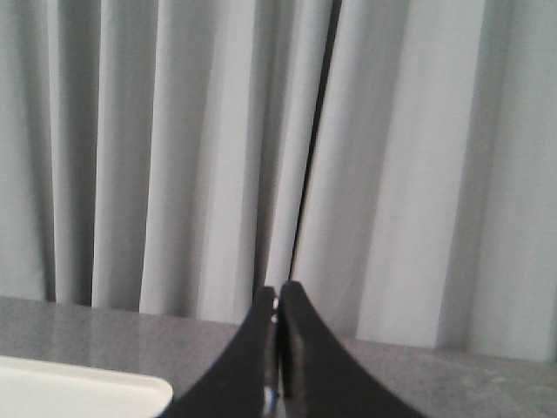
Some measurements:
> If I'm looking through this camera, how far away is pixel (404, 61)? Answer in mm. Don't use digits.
six hundred sixty-six millimetres
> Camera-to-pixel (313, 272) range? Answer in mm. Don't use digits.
six hundred seventy-nine millimetres
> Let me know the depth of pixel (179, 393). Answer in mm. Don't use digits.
four hundred ninety-two millimetres
